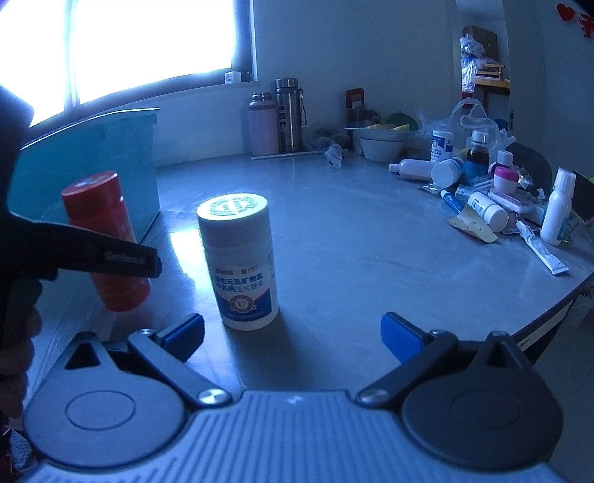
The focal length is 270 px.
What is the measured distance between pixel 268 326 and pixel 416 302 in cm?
12.4

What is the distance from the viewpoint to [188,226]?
1.223 ft

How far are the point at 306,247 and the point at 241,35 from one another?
906 millimetres

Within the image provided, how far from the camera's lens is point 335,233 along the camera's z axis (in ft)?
1.083

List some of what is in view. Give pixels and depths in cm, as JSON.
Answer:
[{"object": "white bottle", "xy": [238, 259], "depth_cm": 16.8}]

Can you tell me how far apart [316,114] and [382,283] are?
29.88 inches

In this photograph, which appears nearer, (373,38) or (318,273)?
(318,273)

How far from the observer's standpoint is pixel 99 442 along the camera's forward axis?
0.108 ft

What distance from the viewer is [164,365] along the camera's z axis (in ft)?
0.218

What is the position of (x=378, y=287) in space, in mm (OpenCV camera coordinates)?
(77, 34, 237)

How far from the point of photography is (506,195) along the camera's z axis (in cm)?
33.7

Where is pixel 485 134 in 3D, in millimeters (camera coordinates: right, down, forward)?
(349, -208, 379)

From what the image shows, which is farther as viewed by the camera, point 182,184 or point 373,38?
point 373,38

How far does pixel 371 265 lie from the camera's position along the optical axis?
0.876 feet

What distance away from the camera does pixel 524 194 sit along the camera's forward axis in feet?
1.150

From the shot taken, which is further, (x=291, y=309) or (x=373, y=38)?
(x=373, y=38)

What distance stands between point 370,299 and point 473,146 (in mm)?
398

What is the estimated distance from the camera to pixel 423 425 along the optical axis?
4.3 cm
